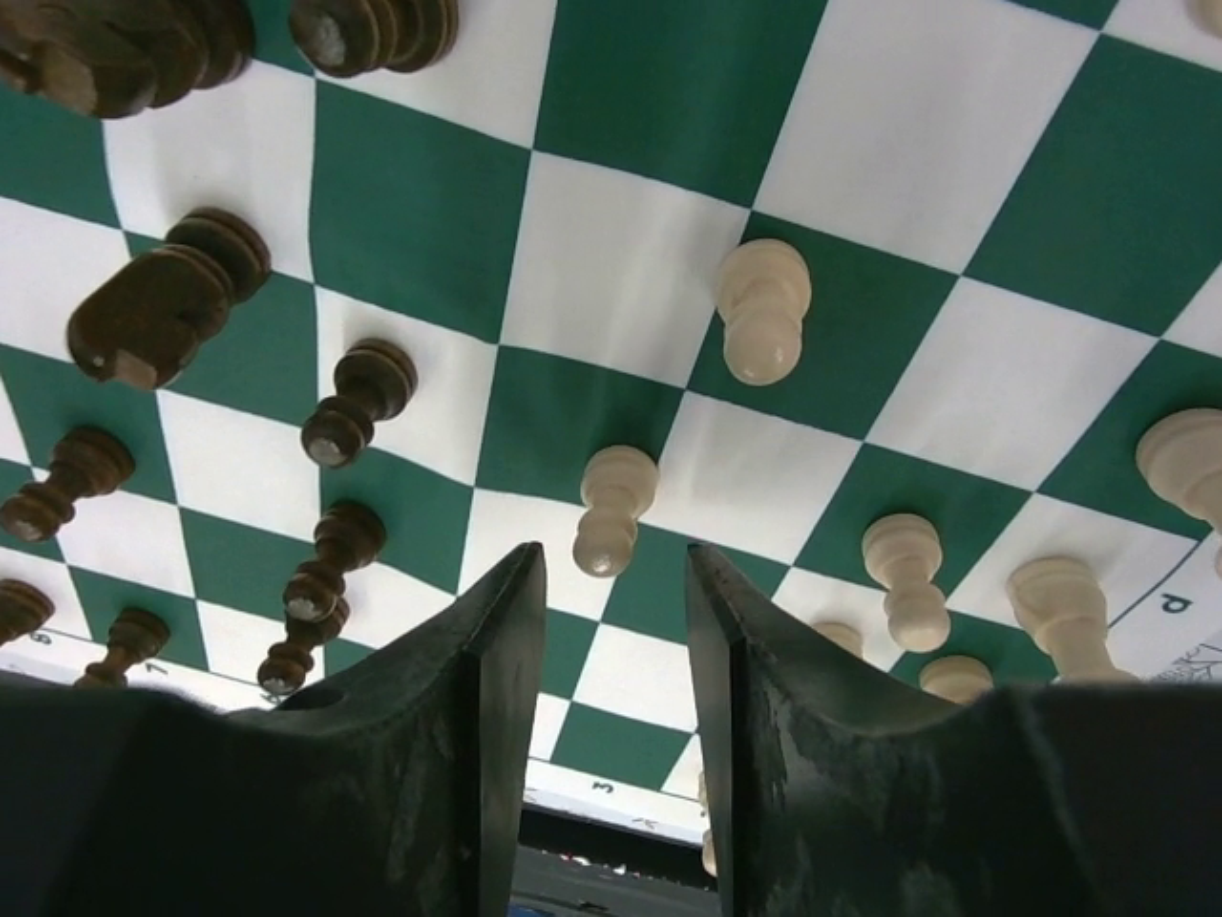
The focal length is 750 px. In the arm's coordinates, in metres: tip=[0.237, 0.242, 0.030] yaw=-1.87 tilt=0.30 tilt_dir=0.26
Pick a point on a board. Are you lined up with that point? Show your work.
Board: at (990, 172)
Where the gripper would land: (609, 563)
Error right in the picture ≈ 0.057 m
Error up in the picture ≈ 0.073 m
Picture right, in the arm's axes = (cos(yaw), sin(yaw)) = (cos(-1.87), sin(-1.87)) = (-0.295, -0.956)
Picture up, in the arm's axes = (-sin(yaw), cos(yaw)) = (0.956, -0.295)
Move = error right × picture right + error up × picture up = 0.057 × (-0.295, -0.956) + 0.073 × (0.956, -0.295) = (0.053, -0.076) m
New position = tip + move = (0.237, 0.242) + (0.053, -0.076) = (0.290, 0.166) m
Distance to move = √(0.053² + (-0.076)²) = 0.093 m
Lined up (within 0.02 m)? 0.093 ≥ 0.02, so no
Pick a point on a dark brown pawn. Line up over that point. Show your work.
Dark brown pawn: at (90, 463)
Where the gripper would land: (609, 563)
Error right in the picture ≈ -0.122 m
Error up in the picture ≈ 0.005 m
Picture right, in the arm's axes = (cos(yaw), sin(yaw)) = (cos(-1.87), sin(-1.87)) = (-0.295, -0.956)
Picture up, in the arm's axes = (-sin(yaw), cos(yaw)) = (0.956, -0.295)
Move = error right × picture right + error up × picture up = -0.122 × (-0.295, -0.956) + 0.005 × (0.956, -0.295) = (0.041, 0.115) m
New position = tip + move = (0.237, 0.242) + (0.041, 0.115) = (0.278, 0.357) m
Distance to move = √(0.041² + 0.115²) = 0.122 m
Lined up before the move (within 0.02 m)? 0.122 ≥ 0.02, so no
